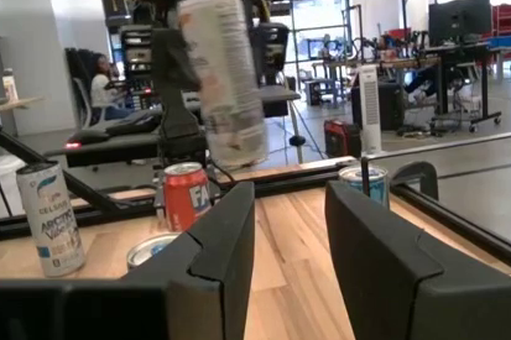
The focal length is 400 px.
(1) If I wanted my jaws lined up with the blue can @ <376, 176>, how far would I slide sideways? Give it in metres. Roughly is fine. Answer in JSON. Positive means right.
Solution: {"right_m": 0.12}
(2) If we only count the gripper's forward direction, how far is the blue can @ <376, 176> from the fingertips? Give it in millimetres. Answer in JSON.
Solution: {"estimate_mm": 284}
